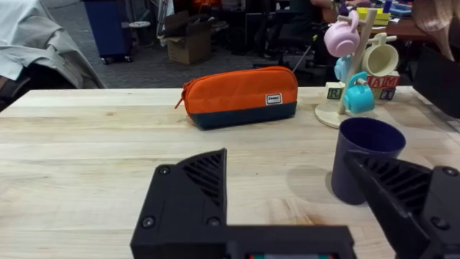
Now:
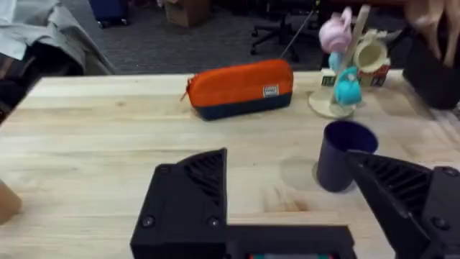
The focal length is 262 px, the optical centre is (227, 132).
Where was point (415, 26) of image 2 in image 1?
[424, 30]
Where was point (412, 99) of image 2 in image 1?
[427, 111]
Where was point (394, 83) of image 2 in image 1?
[405, 97]
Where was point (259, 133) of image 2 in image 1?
[261, 143]
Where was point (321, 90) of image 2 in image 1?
[327, 102]
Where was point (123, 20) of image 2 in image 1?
[126, 57]
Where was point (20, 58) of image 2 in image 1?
[14, 78]
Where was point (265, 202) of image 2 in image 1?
[272, 215]
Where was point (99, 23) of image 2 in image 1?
[103, 59]
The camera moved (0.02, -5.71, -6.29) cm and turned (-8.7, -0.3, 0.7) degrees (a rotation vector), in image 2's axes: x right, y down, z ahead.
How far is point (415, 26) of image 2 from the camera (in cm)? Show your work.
In image 1: (424, 30)
Lens distortion: small
Without the rotation = (424, 30) rotated by (8.7, 0.3, -0.7) degrees = (440, -22)
Parallax in y = -22 - 26 = -48 px
Pixels from centre = -22 - 132 = -154 px
Depth = (focal length × move down - pixels from centre × move ahead) / parallax = (262 × (-5.71) - (-154) × (-6.29)) / (-48) = (-1496.02 - 968.66) / (-48) = -2464.68 / (-48) = 51.3 cm
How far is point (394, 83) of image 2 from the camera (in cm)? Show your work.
In image 1: (405, 97)
Lens distortion: small
Without the rotation = (405, 97) rotated by (8.7, 0.3, -0.7) degrees = (412, 53)
Parallax in y = 53 - 83 = -30 px
Pixels from centre = 53 - 132 = -79 px
Depth = (focal length × move down - pixels from centre × move ahead) / parallax = (262 × (-5.71) - (-79) × (-6.29)) / (-30) = (-1496.02 - 496.91) / (-30) = -1992.93 / (-30) = 66.4 cm
